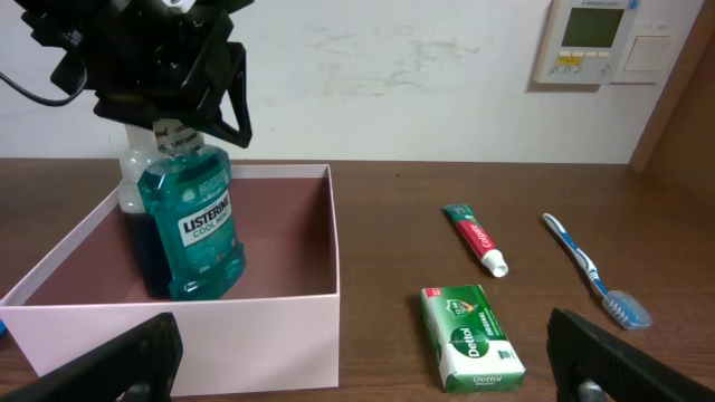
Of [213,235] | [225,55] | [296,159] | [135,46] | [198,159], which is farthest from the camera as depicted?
[296,159]

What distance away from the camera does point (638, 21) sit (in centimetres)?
55.5

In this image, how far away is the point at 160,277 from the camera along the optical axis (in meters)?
0.31

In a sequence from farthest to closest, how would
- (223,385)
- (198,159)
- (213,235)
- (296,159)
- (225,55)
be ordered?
(296,159) → (213,235) → (198,159) → (223,385) → (225,55)

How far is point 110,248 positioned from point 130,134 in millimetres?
106

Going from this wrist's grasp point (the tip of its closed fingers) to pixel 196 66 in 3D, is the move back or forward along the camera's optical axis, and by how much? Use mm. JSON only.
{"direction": "forward", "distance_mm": 108}

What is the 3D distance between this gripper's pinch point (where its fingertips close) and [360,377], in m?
0.20

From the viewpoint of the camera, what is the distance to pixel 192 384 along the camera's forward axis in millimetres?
242

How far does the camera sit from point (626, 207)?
1.717 feet

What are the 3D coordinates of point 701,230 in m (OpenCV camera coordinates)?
(0.455, 0.041, 0.472)

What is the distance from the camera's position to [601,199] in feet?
1.78

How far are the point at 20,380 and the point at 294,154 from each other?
44.2cm

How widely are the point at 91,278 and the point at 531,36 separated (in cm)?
63.4

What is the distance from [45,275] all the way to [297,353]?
0.563 feet

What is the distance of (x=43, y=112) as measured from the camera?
0.56 meters

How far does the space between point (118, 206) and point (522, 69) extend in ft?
1.92

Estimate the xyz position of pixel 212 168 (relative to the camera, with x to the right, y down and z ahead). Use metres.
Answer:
(-0.109, -0.024, 0.279)

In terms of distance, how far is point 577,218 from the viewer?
488 millimetres

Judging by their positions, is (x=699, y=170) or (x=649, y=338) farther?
(x=699, y=170)

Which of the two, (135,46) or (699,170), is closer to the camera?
(135,46)

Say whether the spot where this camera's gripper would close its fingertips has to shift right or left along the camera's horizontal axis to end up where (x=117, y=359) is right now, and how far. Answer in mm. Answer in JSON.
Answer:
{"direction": "left", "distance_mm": 47}

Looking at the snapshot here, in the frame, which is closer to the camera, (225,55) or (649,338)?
(225,55)

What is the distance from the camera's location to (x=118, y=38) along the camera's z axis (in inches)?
7.40

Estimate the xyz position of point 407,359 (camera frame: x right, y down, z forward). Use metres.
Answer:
(0.042, 0.126, 0.285)

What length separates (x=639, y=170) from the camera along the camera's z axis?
2.121 ft

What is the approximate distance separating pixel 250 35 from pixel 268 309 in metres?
0.45

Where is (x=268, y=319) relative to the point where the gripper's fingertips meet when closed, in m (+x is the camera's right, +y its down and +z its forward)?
(-0.051, 0.037, 0.120)
